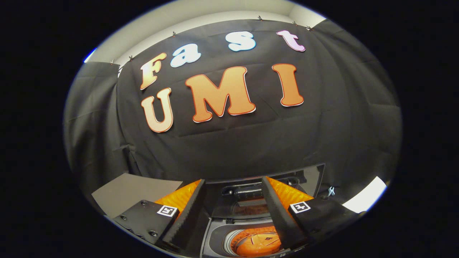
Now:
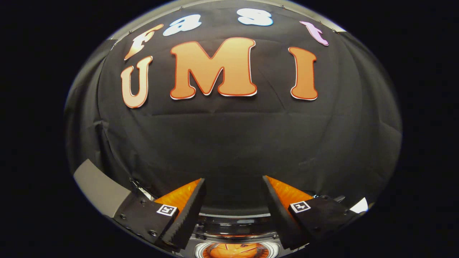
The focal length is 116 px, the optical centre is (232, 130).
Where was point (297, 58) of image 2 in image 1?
[280, 73]
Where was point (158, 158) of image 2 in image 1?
[186, 171]
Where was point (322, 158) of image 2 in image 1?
[323, 150]
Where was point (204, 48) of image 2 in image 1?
[211, 79]
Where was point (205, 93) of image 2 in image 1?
[219, 115]
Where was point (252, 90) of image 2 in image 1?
[252, 108]
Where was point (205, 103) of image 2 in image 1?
[220, 122]
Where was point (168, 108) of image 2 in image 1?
[191, 130]
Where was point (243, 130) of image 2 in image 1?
[252, 138]
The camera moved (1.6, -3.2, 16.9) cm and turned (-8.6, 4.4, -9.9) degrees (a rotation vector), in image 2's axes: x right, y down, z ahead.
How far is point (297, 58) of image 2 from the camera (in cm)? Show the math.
Match in image 1: (280, 73)
Lens distortion: too large to triangulate
Depth ≈ 37.0 cm
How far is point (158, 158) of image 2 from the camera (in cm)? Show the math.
Match in image 1: (186, 171)
Lens distortion: too large to triangulate
Depth ≈ 56.4 cm
